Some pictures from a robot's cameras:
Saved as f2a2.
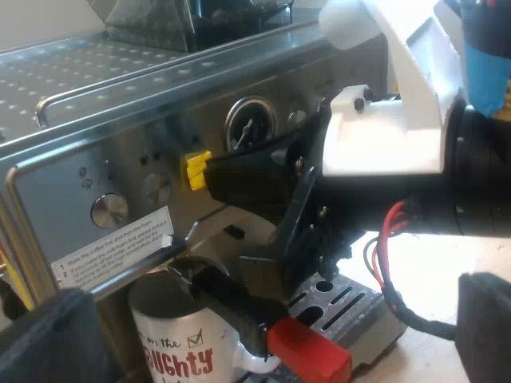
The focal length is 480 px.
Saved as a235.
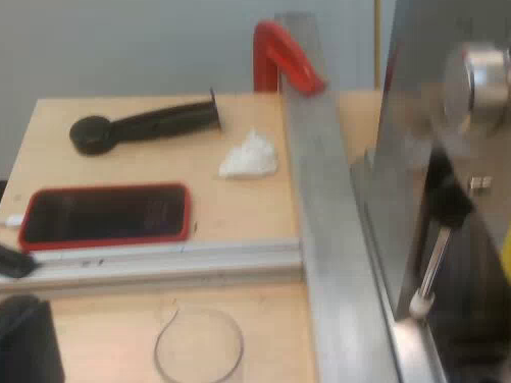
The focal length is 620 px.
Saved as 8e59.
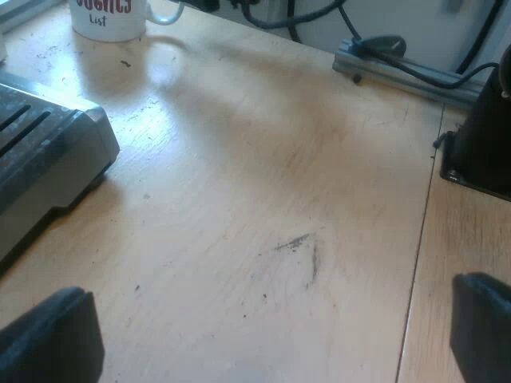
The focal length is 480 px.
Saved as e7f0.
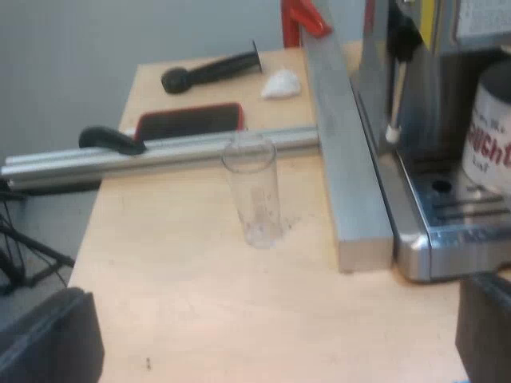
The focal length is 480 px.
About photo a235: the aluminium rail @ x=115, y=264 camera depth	0.506 m.
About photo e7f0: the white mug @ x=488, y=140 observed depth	0.421 m.
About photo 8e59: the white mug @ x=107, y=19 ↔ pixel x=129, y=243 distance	0.289 m.
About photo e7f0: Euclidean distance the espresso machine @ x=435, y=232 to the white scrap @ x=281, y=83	0.344 m.
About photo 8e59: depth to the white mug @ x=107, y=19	0.515 m.
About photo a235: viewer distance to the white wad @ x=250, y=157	0.594 m.
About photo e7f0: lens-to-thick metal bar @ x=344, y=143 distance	0.536 m.
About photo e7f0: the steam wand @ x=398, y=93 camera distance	0.453 m.
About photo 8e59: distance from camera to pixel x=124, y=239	0.344 m.
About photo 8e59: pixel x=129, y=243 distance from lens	0.343 m.
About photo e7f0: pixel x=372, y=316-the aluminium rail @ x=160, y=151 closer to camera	Pixel x=372, y=316.
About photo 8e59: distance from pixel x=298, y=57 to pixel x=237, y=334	0.371 m.
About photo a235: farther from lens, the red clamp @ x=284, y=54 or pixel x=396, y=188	The red clamp @ x=284, y=54.
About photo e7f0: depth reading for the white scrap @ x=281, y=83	0.681 m.
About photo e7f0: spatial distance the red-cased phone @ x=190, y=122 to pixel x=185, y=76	0.106 m.
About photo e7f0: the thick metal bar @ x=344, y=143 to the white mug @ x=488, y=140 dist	0.156 m.
